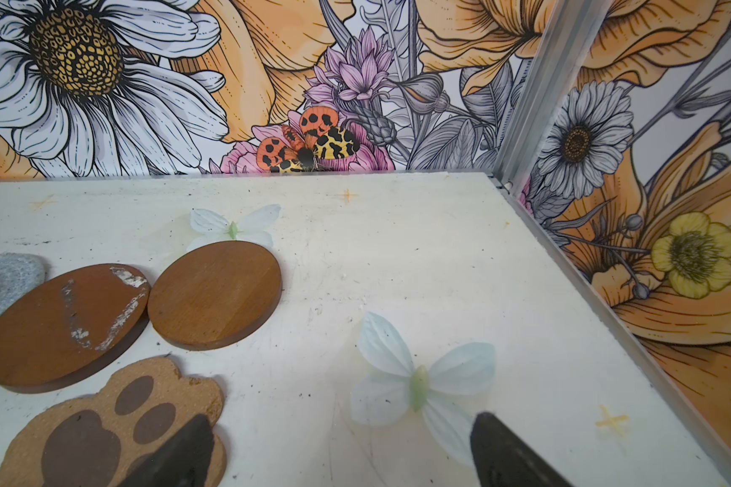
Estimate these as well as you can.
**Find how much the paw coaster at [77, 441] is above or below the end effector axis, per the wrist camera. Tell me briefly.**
You need 0.077 m down.

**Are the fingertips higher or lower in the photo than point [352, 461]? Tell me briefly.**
In the photo, the fingertips appear higher than point [352, 461].

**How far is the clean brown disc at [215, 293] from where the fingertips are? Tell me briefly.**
0.185 m in a straight line.

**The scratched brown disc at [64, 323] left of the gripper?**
yes

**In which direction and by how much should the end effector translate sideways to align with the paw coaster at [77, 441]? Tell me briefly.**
I'd say 0.160 m to the left.

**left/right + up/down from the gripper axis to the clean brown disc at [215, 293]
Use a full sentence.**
Move the gripper 0.106 m to the left and 0.040 m down.

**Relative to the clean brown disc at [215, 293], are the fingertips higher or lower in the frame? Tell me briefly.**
The fingertips are lower in the frame.

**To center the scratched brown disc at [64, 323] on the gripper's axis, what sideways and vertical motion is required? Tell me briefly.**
Shift 0.215 m to the left and 0.048 m down.

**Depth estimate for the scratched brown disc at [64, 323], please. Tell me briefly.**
0.221 m, roughly.

